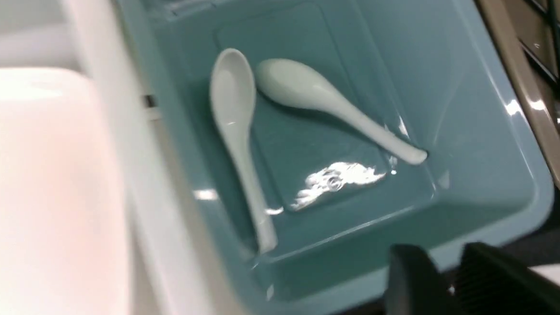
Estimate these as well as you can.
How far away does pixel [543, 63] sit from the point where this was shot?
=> Looks like 0.404 m.
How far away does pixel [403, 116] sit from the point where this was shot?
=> Looks like 0.378 m.
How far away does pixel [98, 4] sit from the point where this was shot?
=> Looks like 0.215 m.
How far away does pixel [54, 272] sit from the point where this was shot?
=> Looks like 0.300 m.
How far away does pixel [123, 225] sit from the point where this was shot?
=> Looks like 0.295 m.
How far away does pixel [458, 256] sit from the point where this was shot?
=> Looks like 0.109 m.
